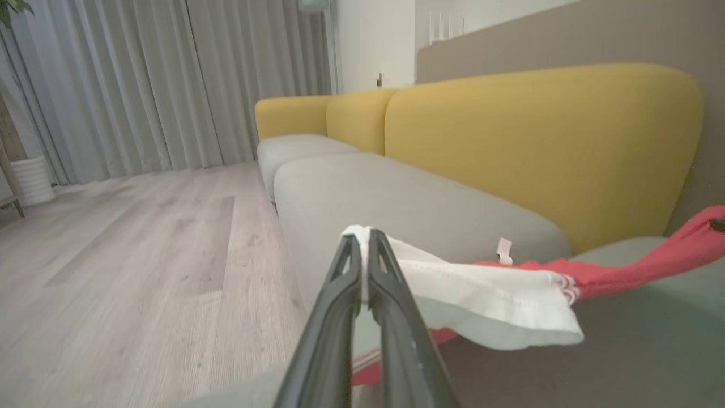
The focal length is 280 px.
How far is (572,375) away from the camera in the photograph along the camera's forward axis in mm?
239

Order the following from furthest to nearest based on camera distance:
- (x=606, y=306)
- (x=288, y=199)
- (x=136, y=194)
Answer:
(x=136, y=194) → (x=288, y=199) → (x=606, y=306)

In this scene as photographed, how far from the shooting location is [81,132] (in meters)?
2.537

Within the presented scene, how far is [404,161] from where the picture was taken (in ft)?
4.377

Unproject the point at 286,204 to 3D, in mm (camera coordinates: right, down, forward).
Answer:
(-252, -39, 925)

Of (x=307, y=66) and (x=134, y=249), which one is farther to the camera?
(x=307, y=66)

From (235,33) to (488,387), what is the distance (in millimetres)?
3515

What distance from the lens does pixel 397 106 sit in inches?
52.18

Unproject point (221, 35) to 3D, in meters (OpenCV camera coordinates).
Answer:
(-1.420, -1.822, 2.712)

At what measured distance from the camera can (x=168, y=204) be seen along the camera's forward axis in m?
1.895

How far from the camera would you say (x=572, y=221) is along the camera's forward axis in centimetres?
63.2

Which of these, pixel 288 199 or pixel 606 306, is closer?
pixel 606 306

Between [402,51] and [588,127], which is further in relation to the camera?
[402,51]

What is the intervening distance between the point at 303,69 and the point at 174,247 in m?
2.558

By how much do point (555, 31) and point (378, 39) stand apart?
1.390 meters

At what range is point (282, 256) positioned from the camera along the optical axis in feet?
3.880

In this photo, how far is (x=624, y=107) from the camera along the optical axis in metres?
0.522

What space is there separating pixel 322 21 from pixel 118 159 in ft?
8.560

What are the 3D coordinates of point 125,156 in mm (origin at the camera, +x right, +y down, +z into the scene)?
(-2415, -610, 2736)

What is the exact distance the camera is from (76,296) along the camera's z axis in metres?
0.974

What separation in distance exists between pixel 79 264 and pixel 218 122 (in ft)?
7.154

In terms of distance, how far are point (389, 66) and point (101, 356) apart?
81.48 inches

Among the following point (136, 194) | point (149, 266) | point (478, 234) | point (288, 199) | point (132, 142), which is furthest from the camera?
point (132, 142)
